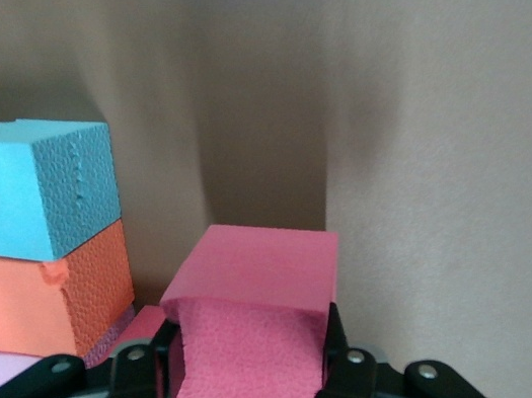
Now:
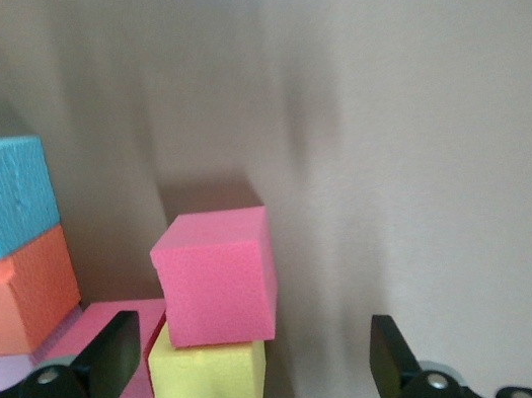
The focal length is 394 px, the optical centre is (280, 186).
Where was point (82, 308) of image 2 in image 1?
[135, 309]
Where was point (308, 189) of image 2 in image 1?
[407, 220]
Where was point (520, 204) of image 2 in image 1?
out of view
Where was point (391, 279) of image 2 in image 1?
[492, 337]
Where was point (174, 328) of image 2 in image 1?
moved
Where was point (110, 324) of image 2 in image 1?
on the gripper
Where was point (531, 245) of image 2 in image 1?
out of view
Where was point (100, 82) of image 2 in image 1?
[179, 67]
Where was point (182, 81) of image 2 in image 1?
[274, 75]
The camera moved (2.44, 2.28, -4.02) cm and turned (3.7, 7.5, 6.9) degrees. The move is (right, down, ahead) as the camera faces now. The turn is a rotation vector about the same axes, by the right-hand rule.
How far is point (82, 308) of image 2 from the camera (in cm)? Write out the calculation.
Match in image 1: (135, 309)
Lens distortion: small
With the camera's turn undone = (135, 309) rotated by (-3.7, -7.5, -6.9) degrees = (88, 367)
Shift in y = 367 - 308 = 59 px
Pixels from centre = 367 - 186 = 181 px
Depth = (focal length × move down - pixels from centre × move ahead) / shift = (394 × 2.28 - 181 × (-4.02)) / 59 = (898.32 - (-727.62)) / 59 = 1625.94 / 59 = 27.6 cm
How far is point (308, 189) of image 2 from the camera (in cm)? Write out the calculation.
Match in image 1: (407, 220)
Lens distortion: small
With the camera's turn undone = (407, 220) rotated by (-3.7, -7.5, -6.9) degrees = (357, 232)
Shift in x = 357 - 308 = 49 px
Pixels from centre = 357 - 280 = 77 px
Depth = (focal length × move right - pixels from centre × move ahead) / shift = (394 × 2.44 - 77 × (-4.02)) / 49 = (961.36 - (-309.54)) / 49 = 1270.9 / 49 = 25.9 cm
